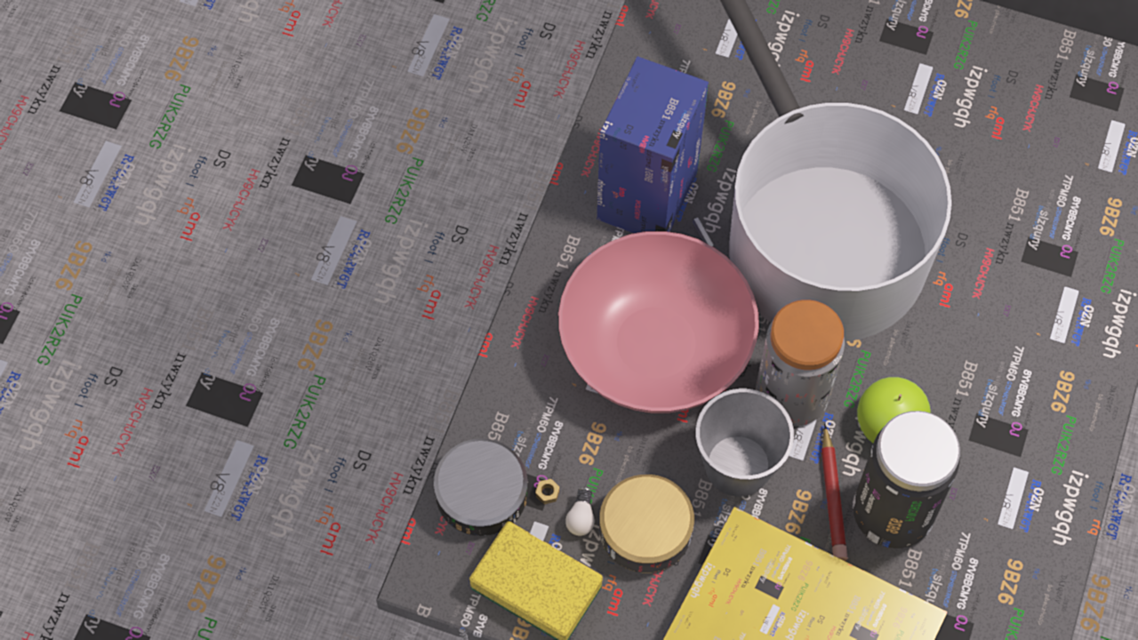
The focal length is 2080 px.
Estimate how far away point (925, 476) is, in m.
1.758
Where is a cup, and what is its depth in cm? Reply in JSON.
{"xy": [743, 440], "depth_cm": 193.4}
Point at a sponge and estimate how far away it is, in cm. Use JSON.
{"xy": [536, 582], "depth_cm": 184.7}
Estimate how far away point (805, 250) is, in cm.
202.3
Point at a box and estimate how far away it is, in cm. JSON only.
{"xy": [650, 148], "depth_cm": 188.3}
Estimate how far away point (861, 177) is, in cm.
205.9
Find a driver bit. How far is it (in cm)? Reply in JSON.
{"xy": [702, 232], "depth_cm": 202.7}
